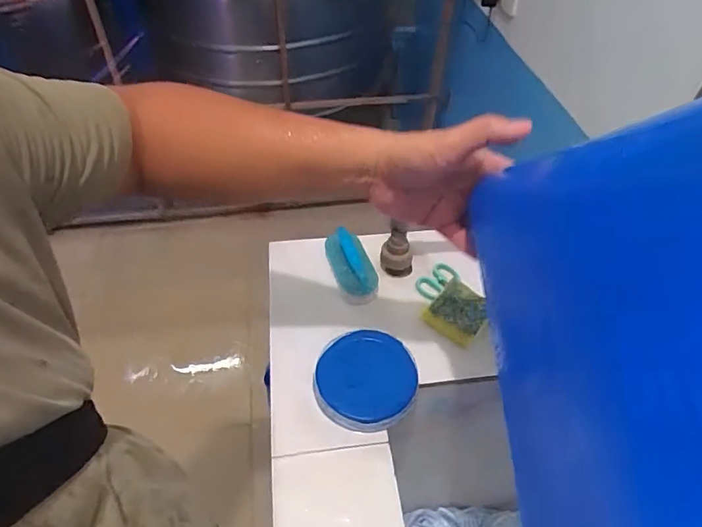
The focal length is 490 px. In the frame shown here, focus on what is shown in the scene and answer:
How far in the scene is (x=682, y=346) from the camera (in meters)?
0.283

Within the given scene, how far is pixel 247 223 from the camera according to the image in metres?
1.986

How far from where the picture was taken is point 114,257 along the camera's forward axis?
6.081 feet

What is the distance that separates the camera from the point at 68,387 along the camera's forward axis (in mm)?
290

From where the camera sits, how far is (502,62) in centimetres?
134.1

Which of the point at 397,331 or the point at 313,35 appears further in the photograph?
the point at 313,35

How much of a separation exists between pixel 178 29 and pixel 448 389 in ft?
5.068

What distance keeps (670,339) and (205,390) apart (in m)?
1.539

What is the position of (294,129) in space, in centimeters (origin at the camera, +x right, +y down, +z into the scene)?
(-4.8, -11.2, 40.8)

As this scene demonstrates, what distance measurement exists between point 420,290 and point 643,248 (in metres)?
0.421

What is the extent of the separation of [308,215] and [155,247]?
0.611 m

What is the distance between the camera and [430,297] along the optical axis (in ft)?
2.204

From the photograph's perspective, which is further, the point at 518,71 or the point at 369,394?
the point at 518,71

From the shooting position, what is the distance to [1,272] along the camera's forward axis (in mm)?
262

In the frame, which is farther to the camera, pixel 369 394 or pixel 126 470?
pixel 369 394

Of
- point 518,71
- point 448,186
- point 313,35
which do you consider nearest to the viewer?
point 448,186

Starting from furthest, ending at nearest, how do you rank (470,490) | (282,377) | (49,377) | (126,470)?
(470,490) → (282,377) → (126,470) → (49,377)

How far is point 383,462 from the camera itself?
20.47 inches

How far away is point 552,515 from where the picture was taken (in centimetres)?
38.0

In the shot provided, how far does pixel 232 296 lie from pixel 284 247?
3.978 ft

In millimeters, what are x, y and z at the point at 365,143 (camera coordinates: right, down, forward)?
(12, -100, 405)

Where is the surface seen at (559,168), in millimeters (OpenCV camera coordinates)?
(127, -58, 297)

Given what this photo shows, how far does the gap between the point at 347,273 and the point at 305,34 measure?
124.6cm
